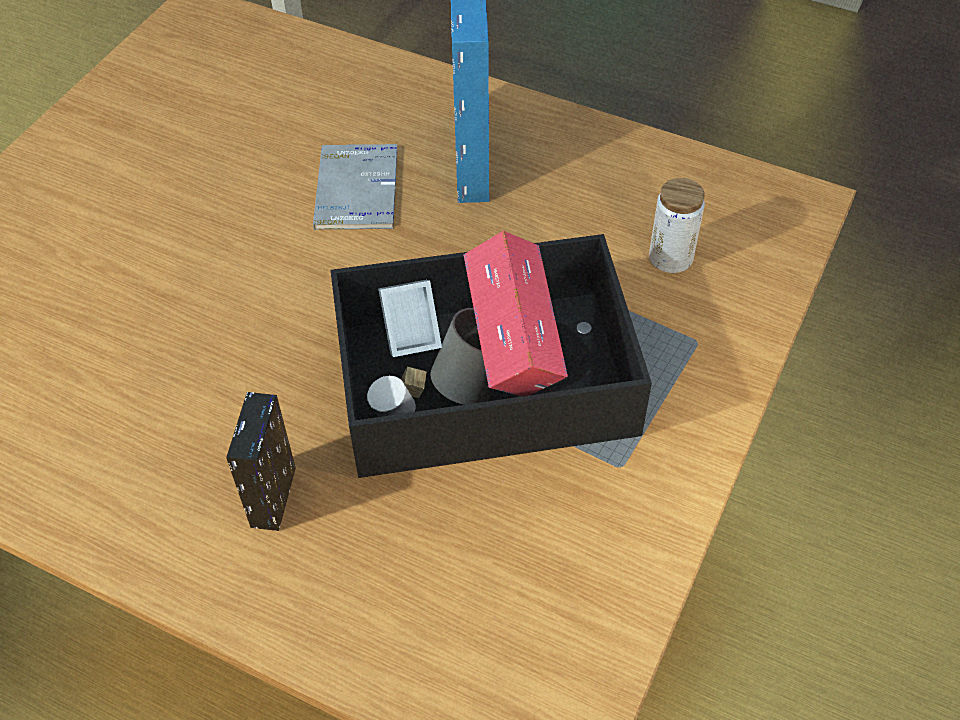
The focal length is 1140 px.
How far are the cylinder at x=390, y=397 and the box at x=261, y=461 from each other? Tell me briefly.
Straight line: 0.22 metres.

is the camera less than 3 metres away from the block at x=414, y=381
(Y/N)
Y.

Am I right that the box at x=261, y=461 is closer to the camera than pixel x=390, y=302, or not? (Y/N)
Y.

